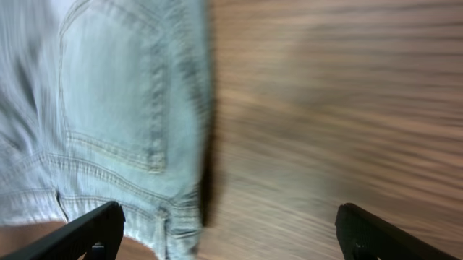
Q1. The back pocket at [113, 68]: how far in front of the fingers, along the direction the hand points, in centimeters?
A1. ~14.5 centimeters

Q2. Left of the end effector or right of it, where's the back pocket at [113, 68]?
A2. left

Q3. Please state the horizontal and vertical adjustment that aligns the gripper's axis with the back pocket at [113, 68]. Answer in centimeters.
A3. 10.8 centimeters left, then 3.2 centimeters up

